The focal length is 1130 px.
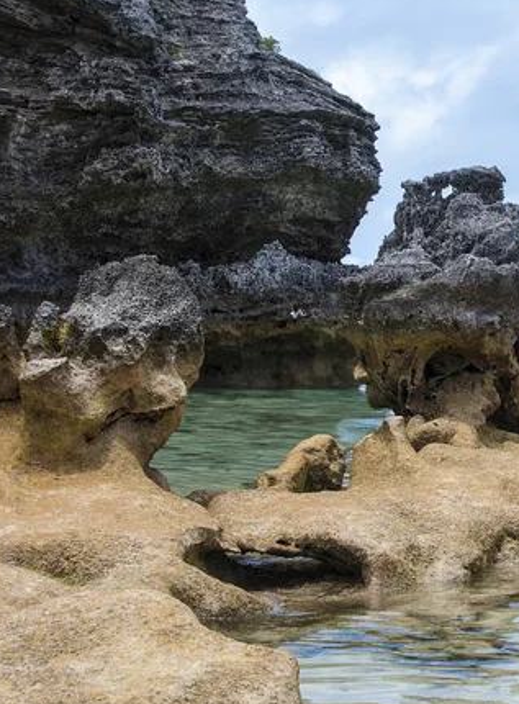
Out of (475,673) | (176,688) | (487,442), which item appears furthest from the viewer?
(487,442)

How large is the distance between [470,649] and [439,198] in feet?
63.7

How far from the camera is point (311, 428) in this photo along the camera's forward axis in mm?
15292

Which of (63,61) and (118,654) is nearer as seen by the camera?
(118,654)

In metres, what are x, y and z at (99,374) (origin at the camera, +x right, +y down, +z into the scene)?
(-0.99, 0.14, 7.00)

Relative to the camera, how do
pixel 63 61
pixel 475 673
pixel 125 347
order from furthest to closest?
pixel 63 61
pixel 125 347
pixel 475 673

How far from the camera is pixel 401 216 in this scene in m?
24.1

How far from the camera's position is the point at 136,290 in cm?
757

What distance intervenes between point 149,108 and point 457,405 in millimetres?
13719

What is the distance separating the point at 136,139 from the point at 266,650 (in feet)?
65.4

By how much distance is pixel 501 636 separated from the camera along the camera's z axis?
510 centimetres

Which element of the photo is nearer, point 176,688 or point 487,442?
point 176,688

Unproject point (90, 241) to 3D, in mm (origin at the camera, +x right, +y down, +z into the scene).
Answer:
(-3663, -2401, 24494)

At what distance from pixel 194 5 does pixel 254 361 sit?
7919 mm

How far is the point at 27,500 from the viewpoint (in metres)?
6.32

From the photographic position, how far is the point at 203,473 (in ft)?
34.3

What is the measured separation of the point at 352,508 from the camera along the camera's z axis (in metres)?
6.77

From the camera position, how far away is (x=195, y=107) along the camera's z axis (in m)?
23.6

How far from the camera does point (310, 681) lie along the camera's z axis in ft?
14.6

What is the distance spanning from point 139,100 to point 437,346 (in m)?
13.1

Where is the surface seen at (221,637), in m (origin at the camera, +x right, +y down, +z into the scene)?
(-0.14, 1.04, 4.13)

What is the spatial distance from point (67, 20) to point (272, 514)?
1733 cm
